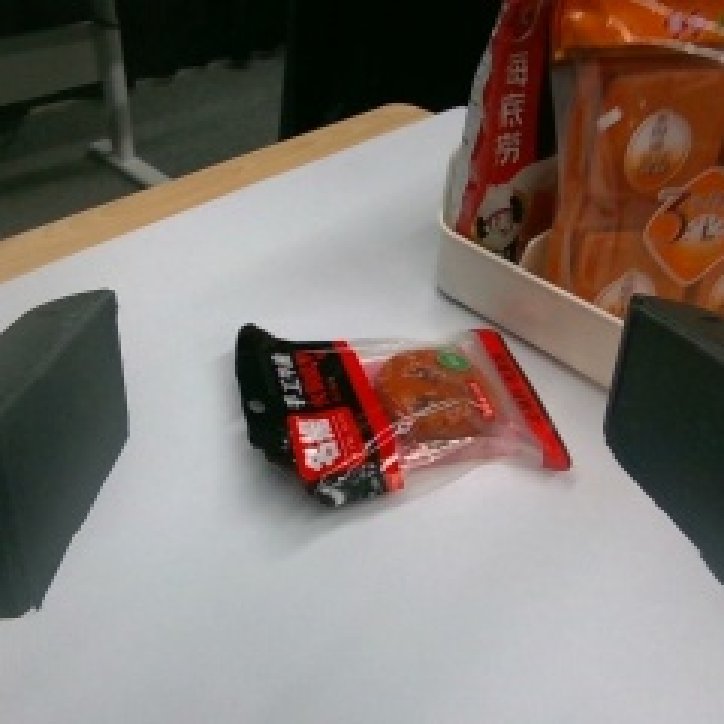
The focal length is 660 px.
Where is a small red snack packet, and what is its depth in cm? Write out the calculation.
Position in the image: (375, 408)
Opposite edges: (244, 415), (549, 419)
Apparent size = √((549 - 244)² + (419 - 415)²) = 305 px
Actual size ≈ 15.0 cm
Distance = focal length · actual size / apparent size = 660 · 15.0 / 305 = 32.5 cm
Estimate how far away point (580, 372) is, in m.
0.367
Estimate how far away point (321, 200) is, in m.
0.507
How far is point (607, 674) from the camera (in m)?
0.245
